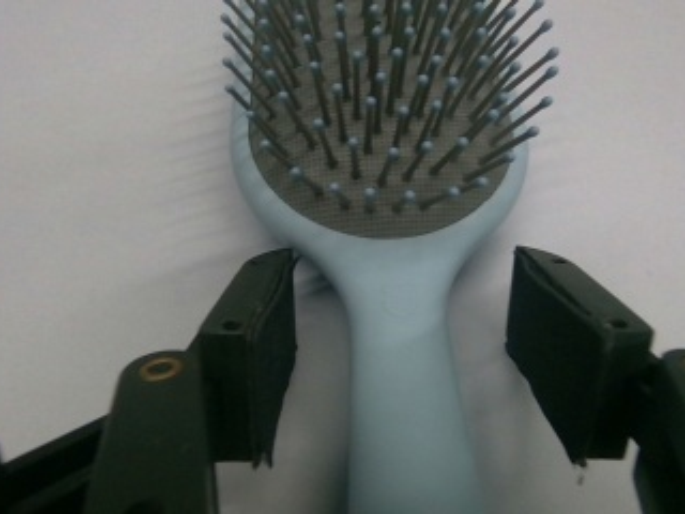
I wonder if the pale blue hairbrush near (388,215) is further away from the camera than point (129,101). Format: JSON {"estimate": false}
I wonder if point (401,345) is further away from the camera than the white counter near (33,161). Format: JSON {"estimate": false}
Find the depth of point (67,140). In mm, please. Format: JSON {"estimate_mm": 134}
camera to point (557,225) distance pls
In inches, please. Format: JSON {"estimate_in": 4.9}
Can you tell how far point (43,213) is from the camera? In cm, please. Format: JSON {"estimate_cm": 12.7}
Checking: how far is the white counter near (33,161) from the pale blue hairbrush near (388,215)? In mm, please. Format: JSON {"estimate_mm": 107}
